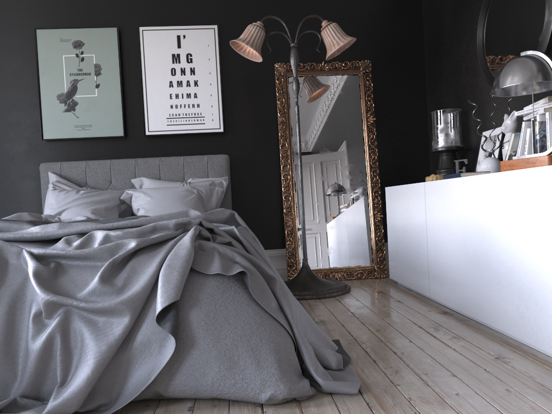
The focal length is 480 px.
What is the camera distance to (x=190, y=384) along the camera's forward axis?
1.88 metres

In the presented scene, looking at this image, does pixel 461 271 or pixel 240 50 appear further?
pixel 240 50

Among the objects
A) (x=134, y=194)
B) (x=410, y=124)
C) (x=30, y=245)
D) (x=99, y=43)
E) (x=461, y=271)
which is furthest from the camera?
(x=410, y=124)

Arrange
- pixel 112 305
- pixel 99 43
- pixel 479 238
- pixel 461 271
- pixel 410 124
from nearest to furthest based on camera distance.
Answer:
1. pixel 112 305
2. pixel 479 238
3. pixel 461 271
4. pixel 99 43
5. pixel 410 124

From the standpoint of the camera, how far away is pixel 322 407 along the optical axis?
1811 mm

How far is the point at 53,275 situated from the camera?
6.68 feet

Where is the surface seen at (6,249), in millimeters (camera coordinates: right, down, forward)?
(-1176, 143, 2083)

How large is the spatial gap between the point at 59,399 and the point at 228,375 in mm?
634

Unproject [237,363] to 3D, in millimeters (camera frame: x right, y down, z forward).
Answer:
(-149, 574, 1874)

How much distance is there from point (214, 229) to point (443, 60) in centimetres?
327

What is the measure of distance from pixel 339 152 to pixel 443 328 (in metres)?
2.39

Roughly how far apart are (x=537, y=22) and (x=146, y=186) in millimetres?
3341

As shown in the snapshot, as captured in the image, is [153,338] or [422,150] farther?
[422,150]

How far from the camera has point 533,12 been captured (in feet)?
10.2

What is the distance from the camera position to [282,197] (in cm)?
470

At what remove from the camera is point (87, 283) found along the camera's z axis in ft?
6.63

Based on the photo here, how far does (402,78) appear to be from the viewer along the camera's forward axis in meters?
4.93

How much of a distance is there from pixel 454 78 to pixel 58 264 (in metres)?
3.69

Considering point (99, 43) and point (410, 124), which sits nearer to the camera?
point (99, 43)

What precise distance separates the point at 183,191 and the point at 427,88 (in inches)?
107

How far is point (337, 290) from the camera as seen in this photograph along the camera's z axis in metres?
3.96

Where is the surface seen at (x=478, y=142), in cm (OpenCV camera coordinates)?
(168, -61, 396)

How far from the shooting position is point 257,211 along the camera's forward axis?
4.84 meters
